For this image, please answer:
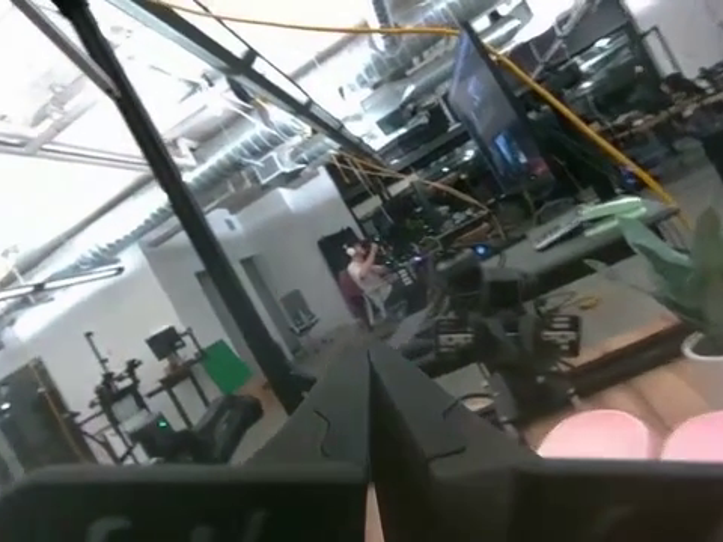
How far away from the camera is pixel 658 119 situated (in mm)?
4931

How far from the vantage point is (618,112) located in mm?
5065

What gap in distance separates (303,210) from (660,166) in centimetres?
377.5

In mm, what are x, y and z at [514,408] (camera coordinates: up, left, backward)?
(-217, -239, -785)

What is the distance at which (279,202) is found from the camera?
532.5 centimetres

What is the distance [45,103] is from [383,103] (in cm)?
334.9

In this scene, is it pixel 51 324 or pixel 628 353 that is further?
pixel 51 324

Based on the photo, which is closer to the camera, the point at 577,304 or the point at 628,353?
the point at 628,353

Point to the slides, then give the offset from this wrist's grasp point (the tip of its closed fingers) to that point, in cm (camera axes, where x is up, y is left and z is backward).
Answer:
(687,437), offset (-7.7, -18.7, -18.6)

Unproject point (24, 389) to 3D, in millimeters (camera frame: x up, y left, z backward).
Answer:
(-1185, 3368, -4584)

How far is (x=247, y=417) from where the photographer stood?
1094mm

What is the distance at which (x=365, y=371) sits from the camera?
0.090 metres

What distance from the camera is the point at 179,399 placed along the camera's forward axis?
208.21 inches

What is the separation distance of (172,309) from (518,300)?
17.293ft

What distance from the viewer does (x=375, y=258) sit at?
5.138m

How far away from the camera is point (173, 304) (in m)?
5.391

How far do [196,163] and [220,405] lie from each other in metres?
4.411
